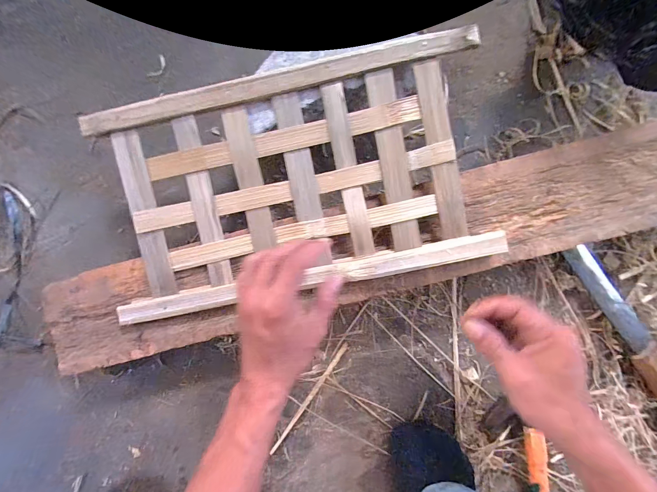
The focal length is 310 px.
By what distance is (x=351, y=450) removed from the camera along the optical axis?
0.384m

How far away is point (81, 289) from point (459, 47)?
1.596 feet

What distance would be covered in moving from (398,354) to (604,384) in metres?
0.247

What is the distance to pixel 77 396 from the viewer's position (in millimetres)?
397

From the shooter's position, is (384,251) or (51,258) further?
(51,258)

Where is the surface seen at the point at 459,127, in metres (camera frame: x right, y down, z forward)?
(0.164, -0.148, 0.383)

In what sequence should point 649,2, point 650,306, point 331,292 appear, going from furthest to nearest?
point 650,306
point 649,2
point 331,292

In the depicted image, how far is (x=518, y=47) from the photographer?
0.382 meters

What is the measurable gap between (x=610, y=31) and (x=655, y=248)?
0.257 metres

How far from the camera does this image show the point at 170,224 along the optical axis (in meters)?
0.336

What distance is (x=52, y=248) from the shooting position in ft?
1.306

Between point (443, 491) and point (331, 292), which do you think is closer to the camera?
point (331, 292)

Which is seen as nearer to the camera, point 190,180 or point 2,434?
point 190,180

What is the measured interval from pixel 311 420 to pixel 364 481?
0.098 metres

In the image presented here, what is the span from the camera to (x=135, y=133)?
0.328 meters

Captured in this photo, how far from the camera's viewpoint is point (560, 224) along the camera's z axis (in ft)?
1.091

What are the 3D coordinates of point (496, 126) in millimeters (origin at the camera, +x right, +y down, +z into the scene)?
(210, -149, 381)

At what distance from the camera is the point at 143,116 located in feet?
1.054

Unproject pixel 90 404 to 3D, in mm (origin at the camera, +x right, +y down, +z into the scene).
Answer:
(-309, 206, 396)

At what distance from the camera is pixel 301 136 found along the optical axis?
327mm

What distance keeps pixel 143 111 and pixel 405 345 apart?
400 millimetres

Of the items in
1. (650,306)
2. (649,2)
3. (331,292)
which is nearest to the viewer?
(331,292)

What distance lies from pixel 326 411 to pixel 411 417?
4.18 inches
